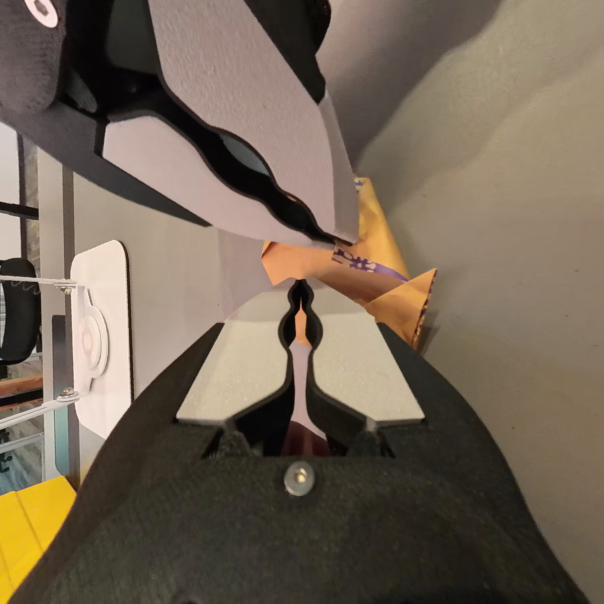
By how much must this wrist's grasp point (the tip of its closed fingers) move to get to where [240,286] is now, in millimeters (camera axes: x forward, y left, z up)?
(34, 43, 0)

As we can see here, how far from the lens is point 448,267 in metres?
0.108

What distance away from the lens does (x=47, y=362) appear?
43.6 cm

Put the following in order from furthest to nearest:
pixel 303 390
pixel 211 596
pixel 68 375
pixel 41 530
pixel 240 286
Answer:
pixel 68 375, pixel 41 530, pixel 240 286, pixel 303 390, pixel 211 596

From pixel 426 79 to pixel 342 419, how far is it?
5.62 inches

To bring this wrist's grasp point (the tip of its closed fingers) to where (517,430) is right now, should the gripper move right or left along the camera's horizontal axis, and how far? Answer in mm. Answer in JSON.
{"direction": "right", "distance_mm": 81}

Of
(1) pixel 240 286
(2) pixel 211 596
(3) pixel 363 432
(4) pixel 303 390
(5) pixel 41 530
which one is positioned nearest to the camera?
(2) pixel 211 596

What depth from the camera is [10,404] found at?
1.353 m

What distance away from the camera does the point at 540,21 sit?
91 mm

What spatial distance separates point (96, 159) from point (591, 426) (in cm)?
18.9

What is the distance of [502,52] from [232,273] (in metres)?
0.169

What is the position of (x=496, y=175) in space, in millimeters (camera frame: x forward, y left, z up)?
(98, -76, 49)

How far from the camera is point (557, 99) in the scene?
0.291 ft

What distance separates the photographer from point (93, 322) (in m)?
0.294

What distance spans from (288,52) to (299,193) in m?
0.035

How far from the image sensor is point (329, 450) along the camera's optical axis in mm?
139

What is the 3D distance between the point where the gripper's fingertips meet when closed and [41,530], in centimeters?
44.8

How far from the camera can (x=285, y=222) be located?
0.099 meters

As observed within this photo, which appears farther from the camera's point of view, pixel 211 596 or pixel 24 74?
pixel 24 74

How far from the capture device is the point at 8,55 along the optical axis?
62 millimetres

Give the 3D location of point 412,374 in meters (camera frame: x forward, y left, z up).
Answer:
(0.074, -0.032, -0.021)

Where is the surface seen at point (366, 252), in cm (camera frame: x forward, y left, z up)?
(12.1, -3.1, 2.4)

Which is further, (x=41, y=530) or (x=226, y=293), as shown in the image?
(x=41, y=530)

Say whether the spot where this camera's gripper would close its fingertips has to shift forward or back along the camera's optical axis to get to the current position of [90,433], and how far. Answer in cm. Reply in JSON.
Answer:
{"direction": "forward", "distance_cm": 19.2}

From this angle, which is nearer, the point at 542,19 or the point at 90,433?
the point at 542,19

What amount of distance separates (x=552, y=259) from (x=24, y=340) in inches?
71.24

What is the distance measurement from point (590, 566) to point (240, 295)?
0.191 m
